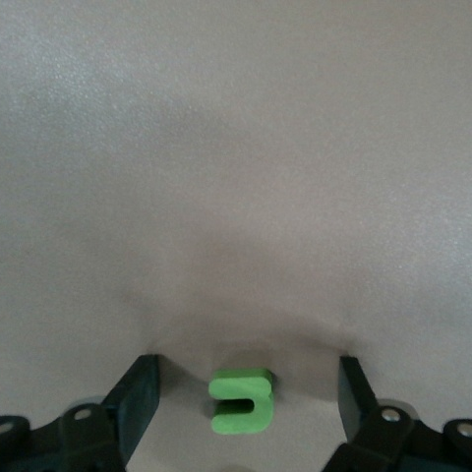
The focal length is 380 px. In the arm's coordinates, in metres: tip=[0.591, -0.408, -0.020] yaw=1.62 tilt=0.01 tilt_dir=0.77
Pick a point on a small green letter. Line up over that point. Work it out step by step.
Small green letter: pixel (240, 401)
Spot straight below the gripper: (247, 384)
Gap right in the image ~ -0.002 m
Gap up in the image ~ -0.001 m
Image right, in the arm's axes = (cos(yaw), sin(yaw)) = (cos(1.62), sin(1.62)) = (-0.049, 0.999)
Image up, in the arm's axes = (-sin(yaw), cos(yaw)) = (-0.999, -0.049)
Move = gap right * image right + gap up * image up = -0.002 * (-0.049, 0.999) + (-0.001) * (-0.999, -0.049) = (0.001, -0.002) m
New position = tip + move = (0.591, -0.408) + (0.001, -0.002) = (0.592, -0.410) m
Distance to move = sqrt(0.001**2 + (-0.002)**2) = 0.002 m
Lined up before the move (within 0.02 m)? 0.002 < 0.02, so yes
